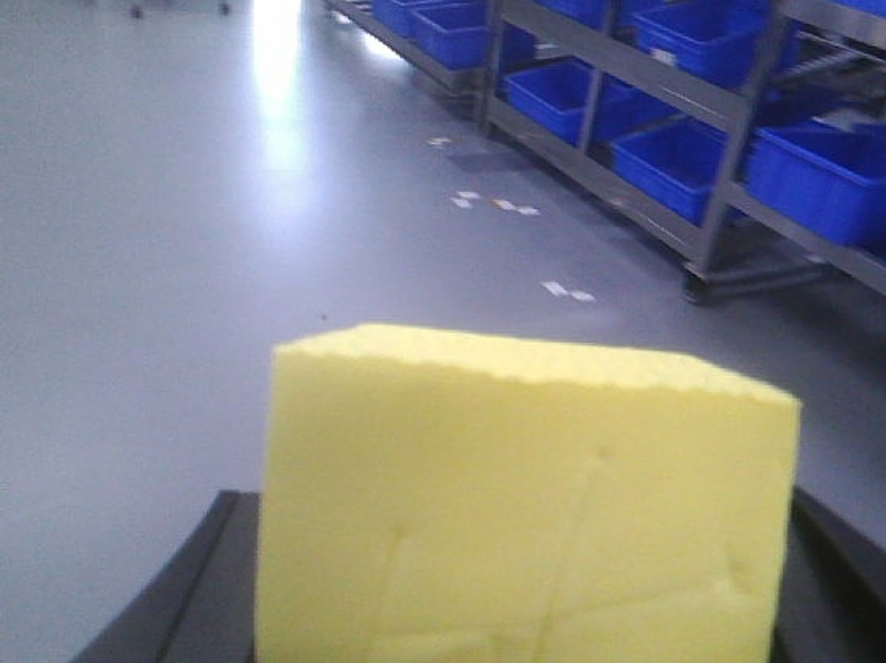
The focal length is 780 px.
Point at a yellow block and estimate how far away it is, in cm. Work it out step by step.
Location: (532, 535)
Edge pixels: (261, 523), (784, 564)
Span in the image = √((784 − 261)² + (564 − 523)²) = 525 px
Real span ≈ 5.8 cm
Distance from the camera = focal length × real span ÷ span in the image = 780 × 5.8 ÷ 525 = 8.6 cm
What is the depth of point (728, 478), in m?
0.087
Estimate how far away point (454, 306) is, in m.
2.117
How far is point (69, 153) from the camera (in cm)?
255.4
